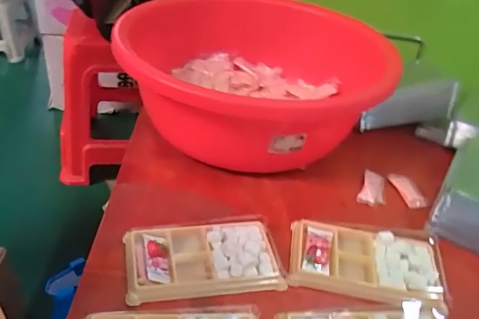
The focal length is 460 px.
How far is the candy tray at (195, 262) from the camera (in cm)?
41.8
